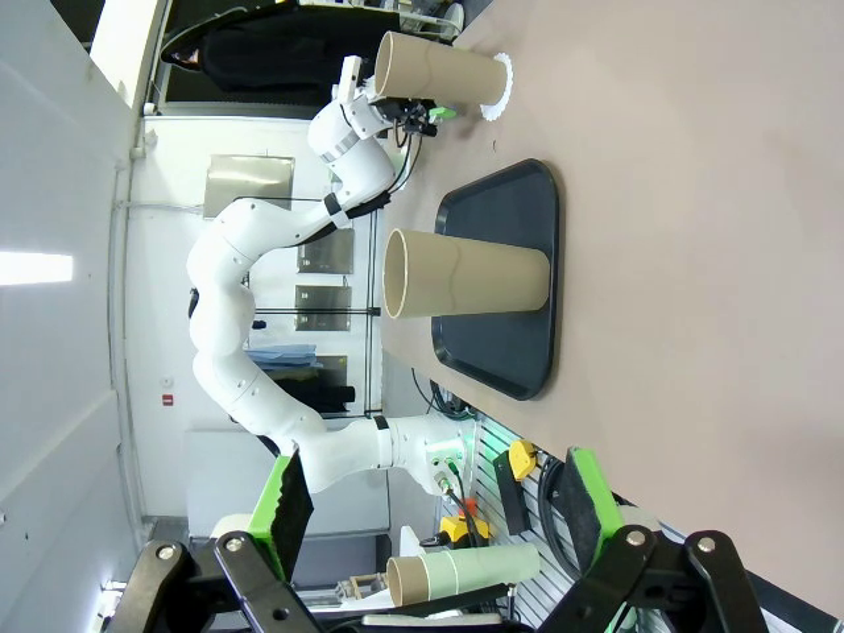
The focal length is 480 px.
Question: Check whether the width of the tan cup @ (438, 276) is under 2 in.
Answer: No.

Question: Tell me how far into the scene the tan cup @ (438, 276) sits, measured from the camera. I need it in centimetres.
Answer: 42.7 cm.

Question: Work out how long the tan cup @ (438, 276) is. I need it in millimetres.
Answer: 169 mm.

